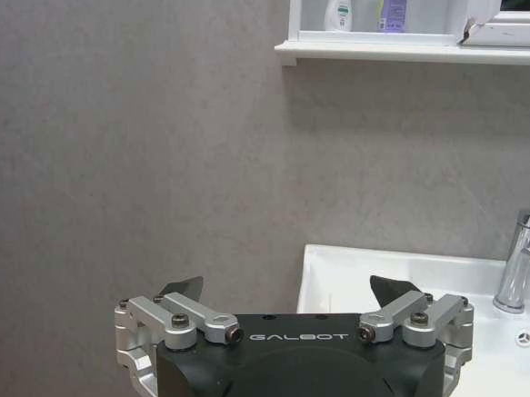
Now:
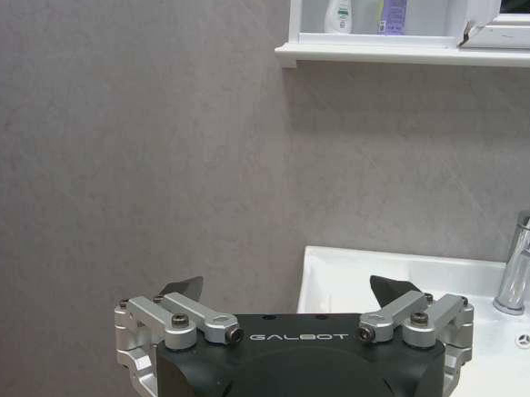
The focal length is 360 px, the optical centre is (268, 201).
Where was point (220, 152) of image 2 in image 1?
[220, 150]
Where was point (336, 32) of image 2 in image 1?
[336, 30]
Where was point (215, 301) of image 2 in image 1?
[214, 301]
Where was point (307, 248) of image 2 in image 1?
[307, 247]
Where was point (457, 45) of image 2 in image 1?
[458, 43]
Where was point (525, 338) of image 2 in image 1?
[525, 336]
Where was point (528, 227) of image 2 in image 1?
[528, 225]
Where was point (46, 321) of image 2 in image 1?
[46, 320]
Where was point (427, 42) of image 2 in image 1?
[428, 40]
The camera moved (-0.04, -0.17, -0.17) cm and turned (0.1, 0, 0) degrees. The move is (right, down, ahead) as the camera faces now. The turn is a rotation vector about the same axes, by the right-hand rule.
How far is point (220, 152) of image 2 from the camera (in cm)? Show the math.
In image 1: (220, 150)
Lens distortion: small
Without the rotation = (220, 150) rotated by (-0.1, 0, 0) degrees = (220, 151)
Disparity in y = 151 - 152 = -1 px, too small to triangulate
Depth by eye ≈ 75.4 cm
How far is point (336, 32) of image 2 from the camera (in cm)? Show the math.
In image 1: (336, 30)
Lens distortion: small
Without the rotation = (336, 30) rotated by (-0.1, 0, 0) degrees = (336, 31)
Disparity in y = 31 - 32 = -1 px, too small to triangulate
Depth by eye ≈ 60.9 cm
